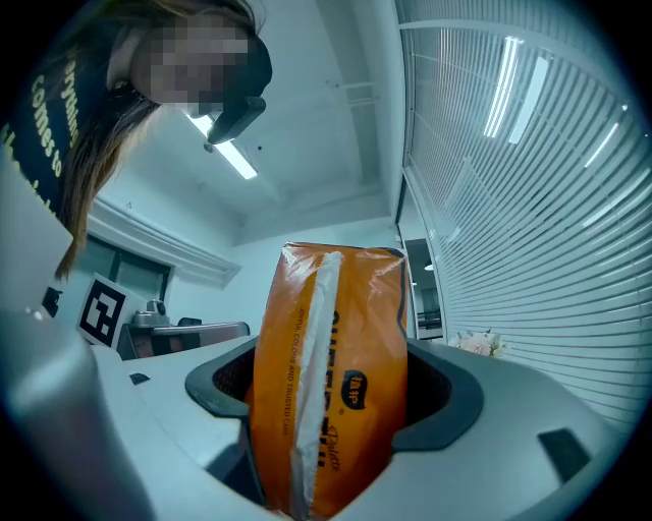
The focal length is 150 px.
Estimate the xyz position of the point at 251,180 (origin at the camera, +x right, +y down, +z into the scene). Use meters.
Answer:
(-1.369, -1.454, 2.371)

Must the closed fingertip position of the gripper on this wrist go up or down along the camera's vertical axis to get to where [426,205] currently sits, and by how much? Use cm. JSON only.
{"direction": "up", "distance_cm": 45.9}

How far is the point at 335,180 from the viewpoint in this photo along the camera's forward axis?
2.675 meters

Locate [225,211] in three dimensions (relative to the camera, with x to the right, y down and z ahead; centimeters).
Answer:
(-213.8, -107.3, 277.2)

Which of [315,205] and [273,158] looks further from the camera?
[315,205]

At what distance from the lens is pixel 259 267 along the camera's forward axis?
257.2 centimetres

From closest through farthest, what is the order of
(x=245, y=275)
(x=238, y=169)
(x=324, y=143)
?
(x=238, y=169) → (x=324, y=143) → (x=245, y=275)

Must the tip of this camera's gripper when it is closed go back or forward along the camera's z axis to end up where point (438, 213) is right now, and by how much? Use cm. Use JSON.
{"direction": "forward", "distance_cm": 68.4}

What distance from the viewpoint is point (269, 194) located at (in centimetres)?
276.1

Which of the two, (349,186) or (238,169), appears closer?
(238,169)

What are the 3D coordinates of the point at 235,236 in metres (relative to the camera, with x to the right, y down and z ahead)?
(-2.019, -0.569, 3.041)

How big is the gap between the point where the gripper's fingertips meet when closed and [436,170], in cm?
103.4

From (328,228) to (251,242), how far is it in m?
1.607

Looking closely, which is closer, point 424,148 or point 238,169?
point 424,148

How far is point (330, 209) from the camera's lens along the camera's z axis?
2.544m

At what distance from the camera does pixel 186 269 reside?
2.030m

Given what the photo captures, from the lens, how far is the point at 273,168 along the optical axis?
7.385 ft

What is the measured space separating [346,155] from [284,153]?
954 mm

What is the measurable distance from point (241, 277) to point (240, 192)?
1618 mm

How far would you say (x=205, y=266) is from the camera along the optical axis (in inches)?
90.42

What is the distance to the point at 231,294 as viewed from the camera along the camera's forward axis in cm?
258.5

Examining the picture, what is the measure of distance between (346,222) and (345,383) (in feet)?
7.791

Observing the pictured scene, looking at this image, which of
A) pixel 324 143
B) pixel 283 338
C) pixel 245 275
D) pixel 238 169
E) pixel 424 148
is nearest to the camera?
pixel 283 338

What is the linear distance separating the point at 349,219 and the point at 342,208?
284mm

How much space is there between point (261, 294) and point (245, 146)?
7.620ft

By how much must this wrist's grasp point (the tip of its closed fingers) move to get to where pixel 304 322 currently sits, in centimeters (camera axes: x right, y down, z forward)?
(-0.8, -1.5, -1.4)

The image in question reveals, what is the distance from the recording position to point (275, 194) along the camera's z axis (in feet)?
8.242
